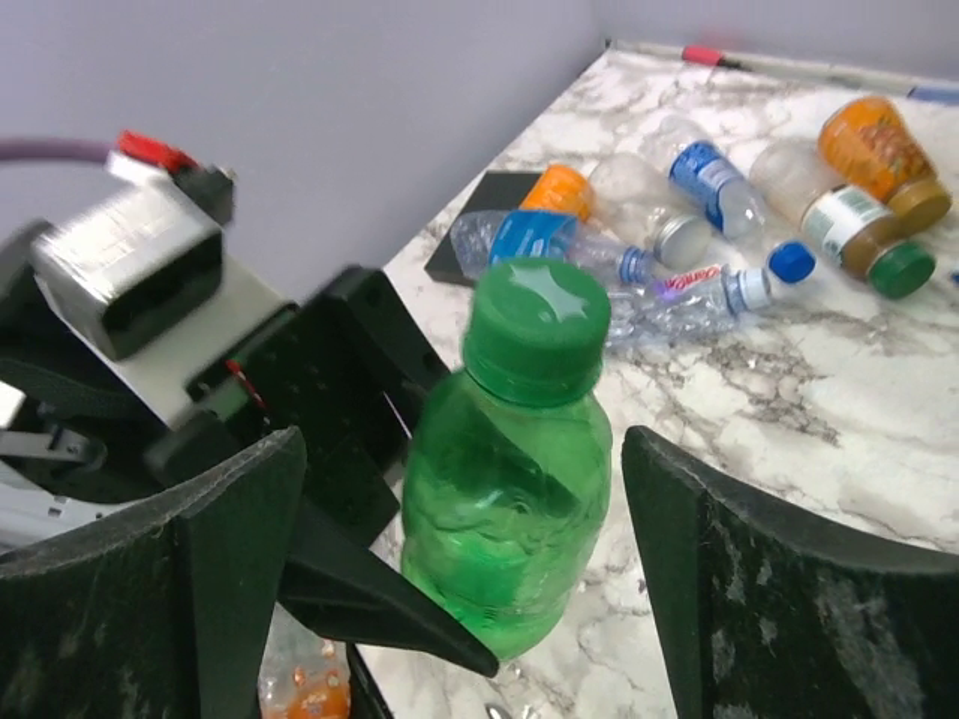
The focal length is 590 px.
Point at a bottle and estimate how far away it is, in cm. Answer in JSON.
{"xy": [511, 450], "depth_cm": 14.0}
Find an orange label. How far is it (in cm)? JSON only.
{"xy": [866, 143], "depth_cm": 46.3}
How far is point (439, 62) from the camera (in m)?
0.74
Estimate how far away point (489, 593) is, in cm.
16.8
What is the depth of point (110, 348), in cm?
16.5
